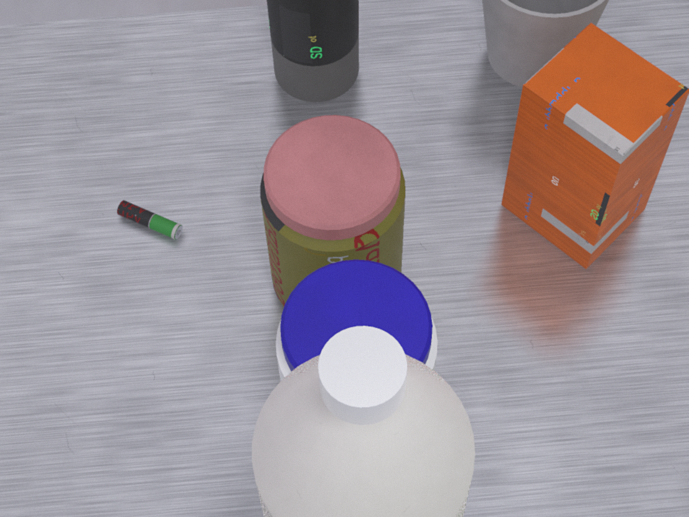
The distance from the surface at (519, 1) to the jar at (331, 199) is 28.3 cm.
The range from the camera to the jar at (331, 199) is 66.7 cm.
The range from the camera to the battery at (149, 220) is 79.6 cm.
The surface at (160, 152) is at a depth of 83.4 cm.
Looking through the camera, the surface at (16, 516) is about 71.2 cm away.
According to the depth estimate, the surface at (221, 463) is 72.5 cm from the camera.
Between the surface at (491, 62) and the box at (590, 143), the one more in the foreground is the box at (590, 143).
